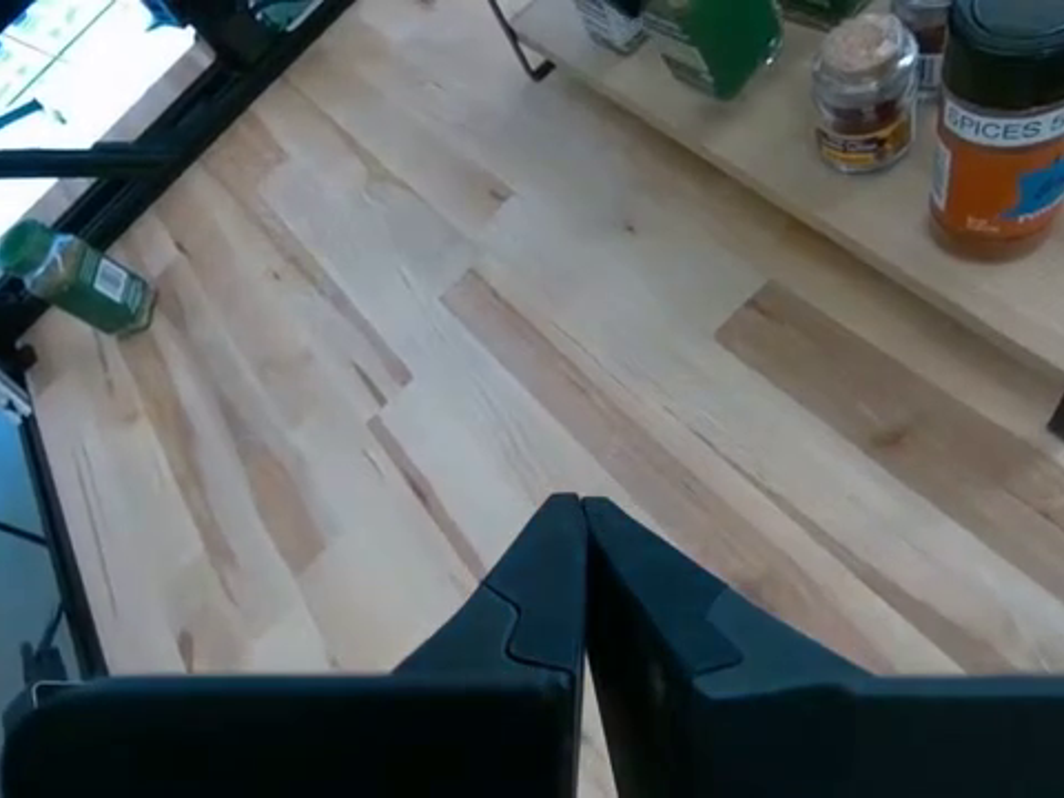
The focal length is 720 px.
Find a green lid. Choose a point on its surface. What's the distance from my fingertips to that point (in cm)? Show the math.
Where the fingertips would meet: pixel (584, 524), depth ≈ 10.9 cm
Green lid: pixel (25, 244), depth ≈ 52.0 cm
Ahead = object depth − fingertip depth = 52.0 − 10.9 = 41.1 cm
Right of the fingertips ≈ -36.8 cm
Down from the fingertips ≈ -13.3 cm
Straight-line distance = √(ahead² + right² + down²) = √(41.1² + (-36.8)² + (-13.3)²) = 56.7 cm
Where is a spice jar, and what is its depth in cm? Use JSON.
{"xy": [863, 67], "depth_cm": 27.8}
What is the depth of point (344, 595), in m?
0.404
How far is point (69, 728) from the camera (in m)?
0.035
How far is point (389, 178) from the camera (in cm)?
54.0
